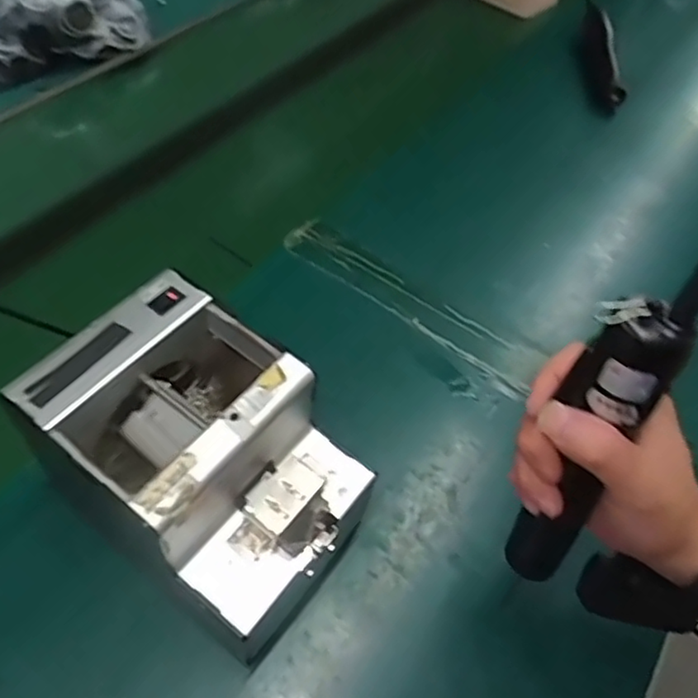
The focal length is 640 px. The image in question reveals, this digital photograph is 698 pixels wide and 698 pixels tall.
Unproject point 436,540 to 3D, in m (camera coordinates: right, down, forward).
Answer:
(0.064, 0.140, 0.475)

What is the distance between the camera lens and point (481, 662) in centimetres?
43.8

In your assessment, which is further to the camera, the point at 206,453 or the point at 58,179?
the point at 58,179

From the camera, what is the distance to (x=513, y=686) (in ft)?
1.418

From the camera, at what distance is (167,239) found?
3.445 ft

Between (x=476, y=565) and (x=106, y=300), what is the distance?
0.722m

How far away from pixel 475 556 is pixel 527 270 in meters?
0.526

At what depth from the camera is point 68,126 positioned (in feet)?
2.823

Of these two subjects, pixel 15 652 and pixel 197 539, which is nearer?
pixel 197 539

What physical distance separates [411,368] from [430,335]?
39mm

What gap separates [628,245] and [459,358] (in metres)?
0.247

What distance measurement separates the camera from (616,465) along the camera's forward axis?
11.63 inches

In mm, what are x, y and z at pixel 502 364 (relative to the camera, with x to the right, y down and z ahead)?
(139, 14, 576)

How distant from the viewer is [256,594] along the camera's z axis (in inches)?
14.67

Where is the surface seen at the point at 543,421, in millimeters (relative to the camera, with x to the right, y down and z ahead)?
(93, 35, 306)

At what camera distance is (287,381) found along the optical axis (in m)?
0.374

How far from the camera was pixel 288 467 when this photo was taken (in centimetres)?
38.9

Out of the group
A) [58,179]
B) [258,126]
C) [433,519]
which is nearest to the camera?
[433,519]

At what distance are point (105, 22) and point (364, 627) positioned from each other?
0.771 metres

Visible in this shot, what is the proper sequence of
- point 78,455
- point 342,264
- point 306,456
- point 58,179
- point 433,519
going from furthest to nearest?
point 58,179 > point 342,264 > point 433,519 > point 306,456 > point 78,455

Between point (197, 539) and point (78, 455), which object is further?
point (197, 539)

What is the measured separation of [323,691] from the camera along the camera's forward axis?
16.43 inches

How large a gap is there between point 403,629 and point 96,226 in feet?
2.516
